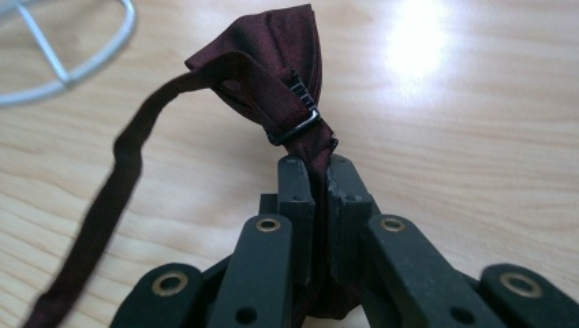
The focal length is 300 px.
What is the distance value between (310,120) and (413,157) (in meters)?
0.07

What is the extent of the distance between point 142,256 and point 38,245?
53 mm

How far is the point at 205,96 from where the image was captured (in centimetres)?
18.2

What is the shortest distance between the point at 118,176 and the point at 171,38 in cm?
11.4

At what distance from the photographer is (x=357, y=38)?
199mm

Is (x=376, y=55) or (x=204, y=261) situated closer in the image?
(x=204, y=261)

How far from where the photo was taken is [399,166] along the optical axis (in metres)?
0.15

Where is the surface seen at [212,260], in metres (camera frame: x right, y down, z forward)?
(-0.033, 0.042, 0.129)

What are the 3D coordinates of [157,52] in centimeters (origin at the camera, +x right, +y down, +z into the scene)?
(-9.2, -7.8, 20.7)

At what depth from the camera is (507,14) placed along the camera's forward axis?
0.659ft

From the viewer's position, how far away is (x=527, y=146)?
0.15 metres

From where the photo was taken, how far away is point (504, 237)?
12.5 centimetres

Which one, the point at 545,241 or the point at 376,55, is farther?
the point at 376,55

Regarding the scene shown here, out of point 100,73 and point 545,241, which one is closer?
point 545,241

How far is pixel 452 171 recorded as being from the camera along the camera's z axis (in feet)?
0.47

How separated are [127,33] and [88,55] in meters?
0.03

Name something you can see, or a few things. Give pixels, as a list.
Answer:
- dark maroon bow tie (273, 75)

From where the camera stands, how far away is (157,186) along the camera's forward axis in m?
0.15
